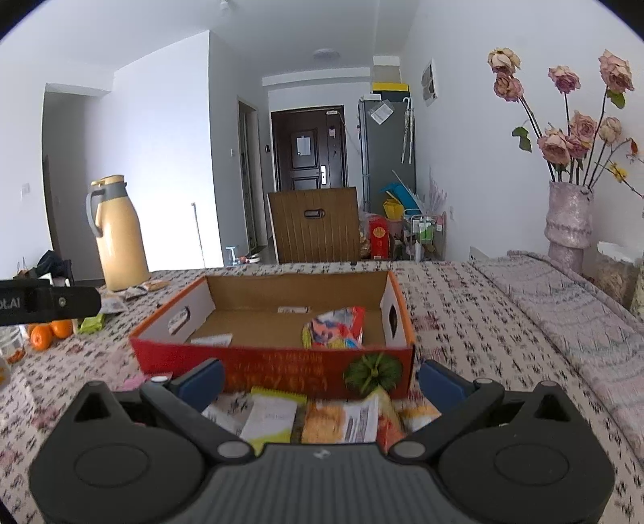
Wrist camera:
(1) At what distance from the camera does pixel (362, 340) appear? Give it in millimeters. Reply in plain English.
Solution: Measured from the camera, pixel (362, 340) is 413 mm away.
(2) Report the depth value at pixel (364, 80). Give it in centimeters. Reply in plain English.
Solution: Measured from the camera, pixel (364, 80) is 380.6 cm away.
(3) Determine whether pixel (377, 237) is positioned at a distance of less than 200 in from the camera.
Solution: yep
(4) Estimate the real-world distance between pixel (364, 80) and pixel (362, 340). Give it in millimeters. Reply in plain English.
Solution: Going straight from pixel (364, 80) to pixel (362, 340) covers 4800 mm.
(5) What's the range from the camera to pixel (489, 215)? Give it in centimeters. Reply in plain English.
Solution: Pixel (489, 215) lies at roughly 123.9 cm from the camera.
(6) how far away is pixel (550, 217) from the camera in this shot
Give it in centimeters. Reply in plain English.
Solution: The distance between the lens and pixel (550, 217) is 55.2 cm.
